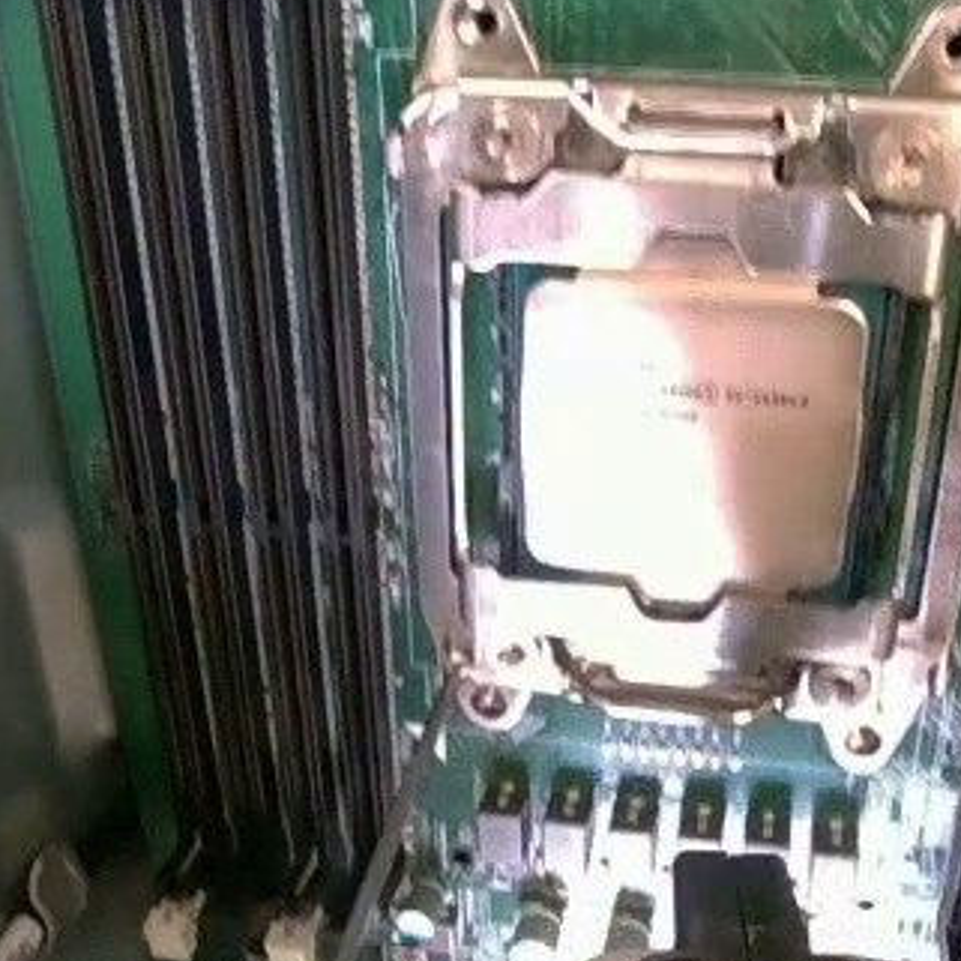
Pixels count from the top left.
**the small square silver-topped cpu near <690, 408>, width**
4.3 cm

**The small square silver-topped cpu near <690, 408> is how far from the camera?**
14.9 cm

